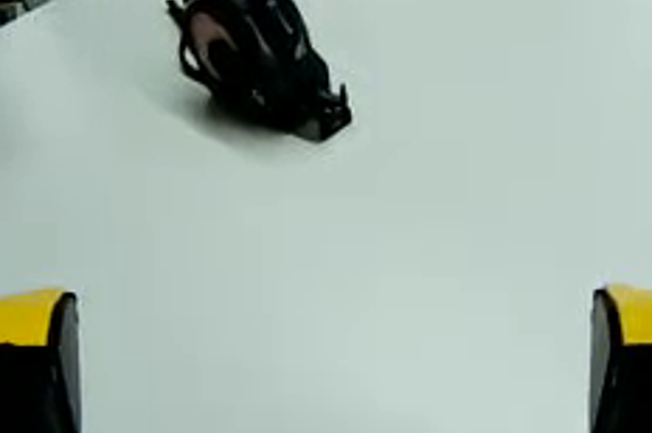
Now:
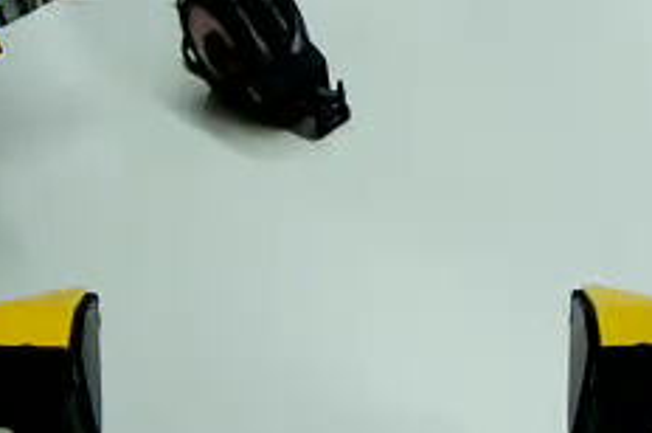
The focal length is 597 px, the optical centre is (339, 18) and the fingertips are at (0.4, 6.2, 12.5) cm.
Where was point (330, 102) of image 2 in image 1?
[332, 105]
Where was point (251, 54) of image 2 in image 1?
[255, 59]
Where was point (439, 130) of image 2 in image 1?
[438, 132]
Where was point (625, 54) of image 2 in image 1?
[613, 59]
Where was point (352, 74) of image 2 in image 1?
[351, 78]
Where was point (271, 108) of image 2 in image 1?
[274, 111]
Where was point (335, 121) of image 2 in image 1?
[337, 124]
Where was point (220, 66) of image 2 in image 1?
[222, 70]
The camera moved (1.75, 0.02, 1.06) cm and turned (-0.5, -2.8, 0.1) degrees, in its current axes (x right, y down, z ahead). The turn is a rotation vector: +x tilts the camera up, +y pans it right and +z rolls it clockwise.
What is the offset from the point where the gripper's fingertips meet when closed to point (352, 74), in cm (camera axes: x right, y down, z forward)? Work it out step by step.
Match in image 1: (351, 78)
Lens distortion: small
Corrected for the turn = (351, 78) rotated by (0.5, 2.8, -0.1) degrees = (380, 73)
Disparity in x = 380 - 352 = 28 px
Pixels from centre = 380 - 339 = 41 px
Depth = (focal length × move right - pixels from centre × move ahead) / disparity = (597 × 1.75 - 41 × 1.06) / 28 = (1044.75 - 43.46) / 28 = 1001.29 / 28 = 35.8 cm
Right of the camera = (x - centre x) × depth / focal length = (352 - 339) × 35.8 / 597 = 0.8 cm
Down from the camera = (y - centre y) × depth / focal length = (74 - 18) × 35.8 / 597 = 3.4 cm
From the fingertips = (right, down, depth) - fingertips = (0.8, 3.4, 35.8) - (0.4, 6.2, 12.5) = (0.4, -2.8, 23.3) cm
Between the fingers? no
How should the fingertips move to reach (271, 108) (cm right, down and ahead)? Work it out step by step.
Match in image 1: (274, 111)
Lens distortion: small
Corrected for the turn = (274, 111) rotated by (0.5, 2.8, -0.1) degrees = (304, 105)
Disparity in x = 304 - 271 = 33 px
Pixels from centre = 304 - 339 = -35 px
Depth = (focal length × move right - pixels from centre × move ahead) / disparity = (597 × 1.75 - (-35) × 1.06) / 33 = (1044.75 - (-37.1)) / 33 = 1081.85 / 33 = 32.8 cm
Right of the camera = (x - centre x) × depth / focal length = (271 - 339) × 32.8 / 597 = -3.7 cm
Down from the camera = (y - centre y) × depth / focal length = (108 - 18) × 32.8 / 597 = 4.9 cm
From the fingertips = (right, down, depth) - fingertips = (-3.7, 4.9, 32.8) - (0.4, 6.2, 12.5) = (-4.1, -1.3, 20.3) cm
Between the fingers? no
